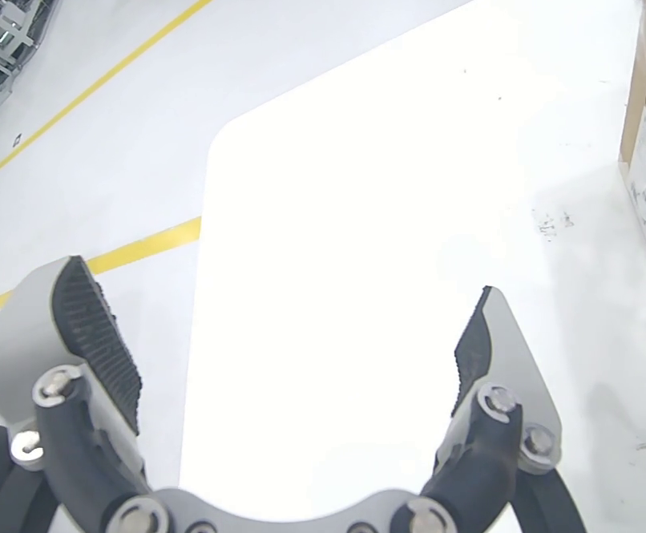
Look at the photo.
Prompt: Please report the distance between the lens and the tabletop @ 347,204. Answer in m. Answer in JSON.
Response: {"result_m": 0.425}

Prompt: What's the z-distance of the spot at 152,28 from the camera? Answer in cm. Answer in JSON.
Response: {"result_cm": 226.3}

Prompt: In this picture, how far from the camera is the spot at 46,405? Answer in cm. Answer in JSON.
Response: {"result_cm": 6.8}

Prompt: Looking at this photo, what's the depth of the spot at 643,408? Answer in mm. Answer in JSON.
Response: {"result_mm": 262}

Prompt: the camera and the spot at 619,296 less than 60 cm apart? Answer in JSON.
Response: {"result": true}

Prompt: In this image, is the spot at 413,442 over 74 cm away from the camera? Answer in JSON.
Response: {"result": false}

